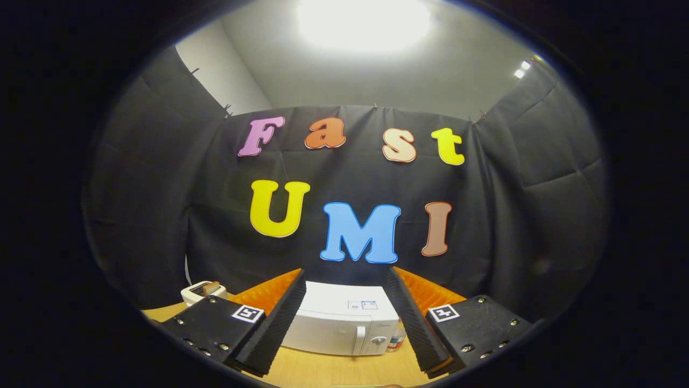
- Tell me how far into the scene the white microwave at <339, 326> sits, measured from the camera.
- Roughly 34.7 centimetres from the viewpoint.
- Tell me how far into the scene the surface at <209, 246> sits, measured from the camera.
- Roughly 70.7 centimetres from the viewpoint.
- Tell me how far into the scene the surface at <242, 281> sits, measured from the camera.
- Roughly 68.8 centimetres from the viewpoint.
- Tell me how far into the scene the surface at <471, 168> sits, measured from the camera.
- Roughly 78.9 centimetres from the viewpoint.
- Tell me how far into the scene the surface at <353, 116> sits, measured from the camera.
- Roughly 90.6 centimetres from the viewpoint.
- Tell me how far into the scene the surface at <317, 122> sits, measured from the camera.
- Roughly 90.0 centimetres from the viewpoint.
